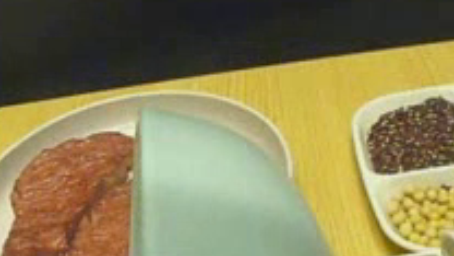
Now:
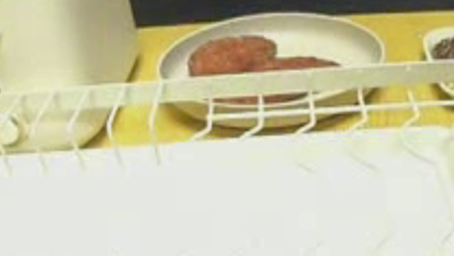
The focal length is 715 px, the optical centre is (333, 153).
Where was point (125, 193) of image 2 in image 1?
out of view
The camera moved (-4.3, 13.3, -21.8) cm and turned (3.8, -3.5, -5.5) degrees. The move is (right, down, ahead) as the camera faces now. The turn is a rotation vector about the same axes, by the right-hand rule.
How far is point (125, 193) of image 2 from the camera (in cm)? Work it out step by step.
In image 1: out of view, so can't triangulate
Depth by eye ≈ 45.2 cm
